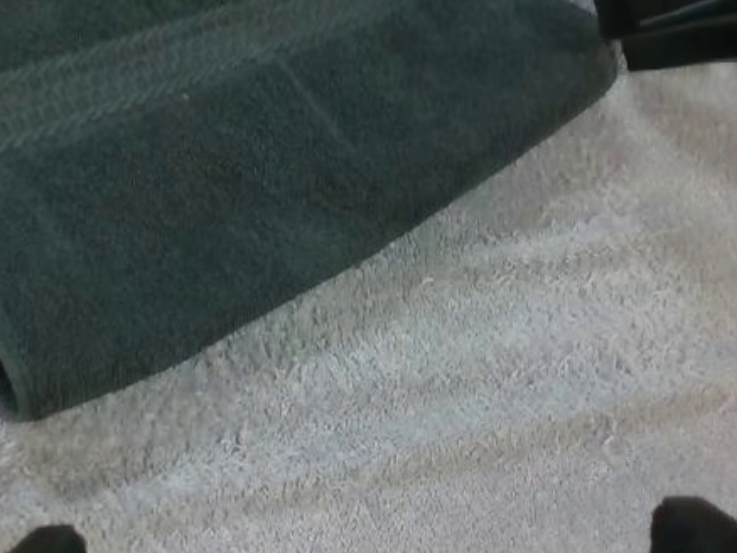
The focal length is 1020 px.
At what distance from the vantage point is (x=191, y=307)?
37.2cm

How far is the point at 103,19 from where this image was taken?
1.262ft

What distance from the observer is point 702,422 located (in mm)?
495

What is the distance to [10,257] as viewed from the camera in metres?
0.342

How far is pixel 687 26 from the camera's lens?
434mm

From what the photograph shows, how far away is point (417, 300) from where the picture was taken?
430mm

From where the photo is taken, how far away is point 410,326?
1.400ft

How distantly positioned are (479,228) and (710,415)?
152 millimetres

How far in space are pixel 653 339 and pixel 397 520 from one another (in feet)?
0.526

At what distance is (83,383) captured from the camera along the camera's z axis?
1.109 feet

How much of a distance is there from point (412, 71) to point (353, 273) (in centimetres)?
9.3

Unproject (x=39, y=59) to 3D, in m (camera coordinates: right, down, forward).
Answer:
(-0.119, -0.078, 0.370)

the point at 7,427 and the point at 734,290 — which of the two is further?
the point at 734,290

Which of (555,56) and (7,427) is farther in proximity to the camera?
(555,56)

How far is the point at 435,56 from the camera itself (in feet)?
1.479

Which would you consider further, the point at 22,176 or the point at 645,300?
the point at 645,300

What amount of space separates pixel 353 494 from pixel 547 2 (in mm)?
246

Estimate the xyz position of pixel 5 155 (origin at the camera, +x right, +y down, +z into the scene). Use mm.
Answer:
(-126, -42, 355)

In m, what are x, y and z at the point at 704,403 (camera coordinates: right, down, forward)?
(0.159, 0.061, 0.497)

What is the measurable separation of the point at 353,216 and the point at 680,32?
6.26 inches

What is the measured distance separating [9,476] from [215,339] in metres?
0.086
